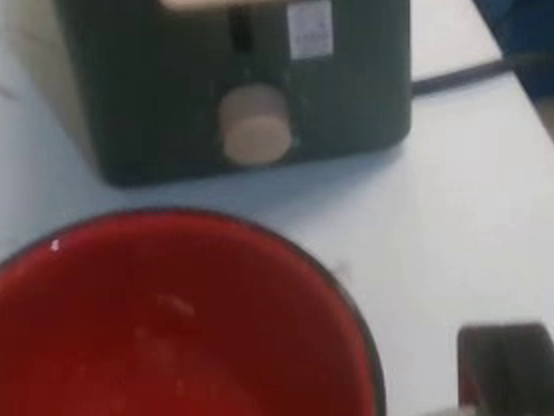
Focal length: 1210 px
[request] Estimate the distance between the camera and the red bowl at (x=139, y=403). I need it in millimetres.
[reply] approximately 445 millimeters
[request] What depth does the camera see point (x=231, y=339) at? I need it in millimetres.
[reply] approximately 443 millimeters
[request] In this image, is point (x=403, y=363) over 700 millimeters away from the camera?
[reply] no
[request] Let me check the distance from point (x=67, y=217) to the red bowl at (x=139, y=403). I need it in millimetres.
[reply] approximately 104 millimeters
